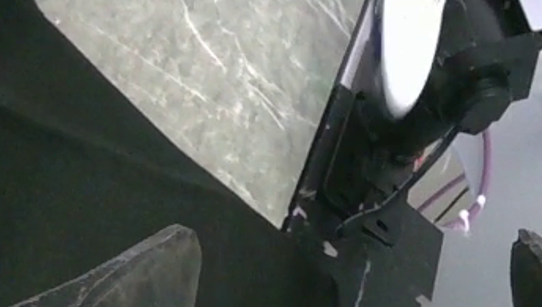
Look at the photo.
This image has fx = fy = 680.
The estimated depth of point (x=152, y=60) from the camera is 44 centimeters.
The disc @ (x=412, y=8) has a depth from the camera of 14 centimeters.
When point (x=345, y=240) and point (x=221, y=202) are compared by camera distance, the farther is point (x=345, y=240).
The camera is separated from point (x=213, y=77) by 46 centimeters.
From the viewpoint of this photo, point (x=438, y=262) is 50 centimeters away.
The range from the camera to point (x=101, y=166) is 36 centimeters.
